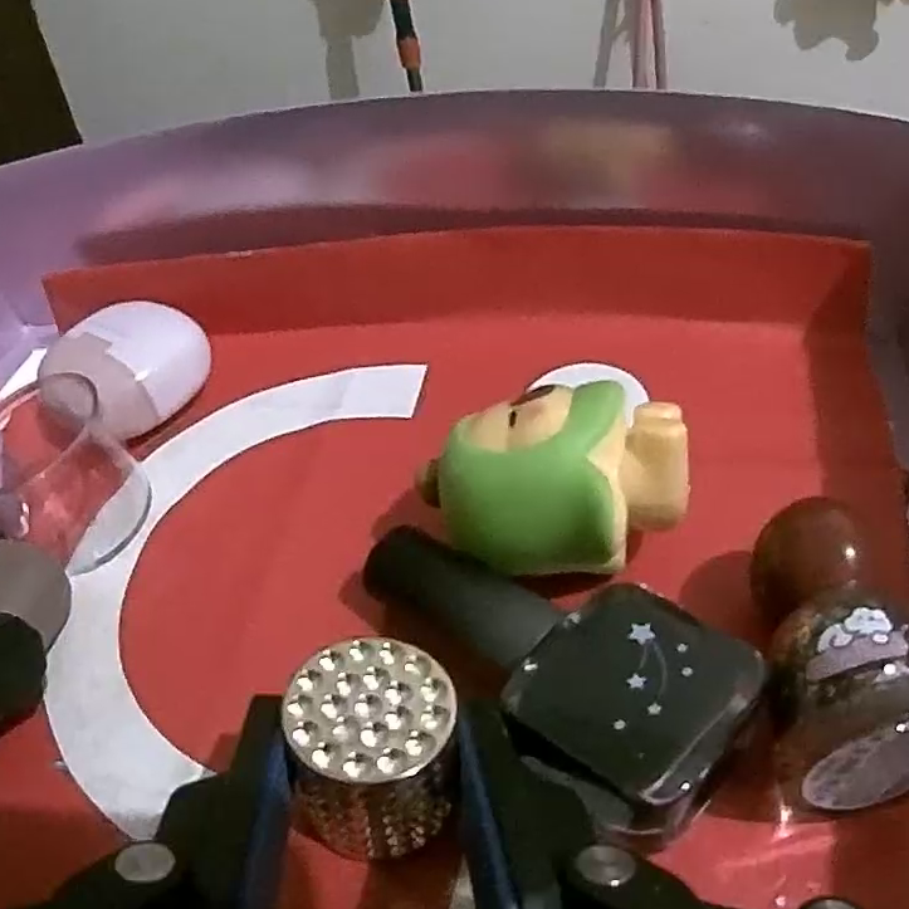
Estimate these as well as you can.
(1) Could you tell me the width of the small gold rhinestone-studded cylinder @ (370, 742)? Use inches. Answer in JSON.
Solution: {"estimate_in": 1.0}
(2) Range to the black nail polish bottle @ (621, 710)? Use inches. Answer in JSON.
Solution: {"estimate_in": 4.2}
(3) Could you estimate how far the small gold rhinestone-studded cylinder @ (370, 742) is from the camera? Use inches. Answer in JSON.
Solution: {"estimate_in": 4.3}
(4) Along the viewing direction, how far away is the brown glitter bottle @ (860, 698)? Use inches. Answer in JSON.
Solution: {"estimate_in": 3.6}
